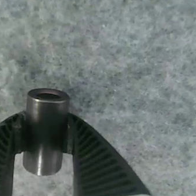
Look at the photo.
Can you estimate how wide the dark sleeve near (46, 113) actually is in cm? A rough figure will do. 2 cm.
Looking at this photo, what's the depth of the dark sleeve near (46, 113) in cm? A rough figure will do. 11 cm.
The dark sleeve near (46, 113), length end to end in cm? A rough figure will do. 4 cm.
